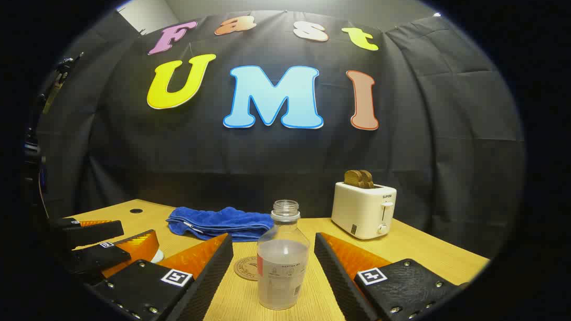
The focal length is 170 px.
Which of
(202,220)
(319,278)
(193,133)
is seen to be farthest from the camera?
(193,133)

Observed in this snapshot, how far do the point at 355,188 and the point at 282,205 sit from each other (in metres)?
0.332

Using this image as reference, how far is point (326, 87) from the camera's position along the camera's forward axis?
0.579 m

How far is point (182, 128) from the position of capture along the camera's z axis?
542 mm

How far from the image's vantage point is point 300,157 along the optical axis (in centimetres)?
56.7

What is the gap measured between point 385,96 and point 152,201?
113.2cm

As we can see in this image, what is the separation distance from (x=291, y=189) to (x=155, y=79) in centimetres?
83.5

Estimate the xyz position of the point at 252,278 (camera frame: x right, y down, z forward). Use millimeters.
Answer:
(-52, 232, 222)

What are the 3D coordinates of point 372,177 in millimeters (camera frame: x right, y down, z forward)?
(338, 69, 587)

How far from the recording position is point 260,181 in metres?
0.559

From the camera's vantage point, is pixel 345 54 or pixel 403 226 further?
pixel 345 54

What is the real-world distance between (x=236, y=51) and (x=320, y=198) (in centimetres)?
77.4

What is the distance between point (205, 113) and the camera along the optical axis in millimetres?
548

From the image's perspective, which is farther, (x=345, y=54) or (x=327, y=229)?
(x=345, y=54)

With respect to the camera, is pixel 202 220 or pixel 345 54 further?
pixel 345 54

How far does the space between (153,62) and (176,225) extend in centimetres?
89.6

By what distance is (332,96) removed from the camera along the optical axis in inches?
22.79

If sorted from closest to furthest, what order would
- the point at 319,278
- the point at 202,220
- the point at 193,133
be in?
the point at 319,278
the point at 202,220
the point at 193,133

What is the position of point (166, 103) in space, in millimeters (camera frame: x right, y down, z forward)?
(-485, -277, 534)

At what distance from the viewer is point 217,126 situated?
1.806ft

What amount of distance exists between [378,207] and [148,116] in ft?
2.951

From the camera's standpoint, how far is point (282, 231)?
0.156 metres

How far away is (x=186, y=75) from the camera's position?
0.552 metres
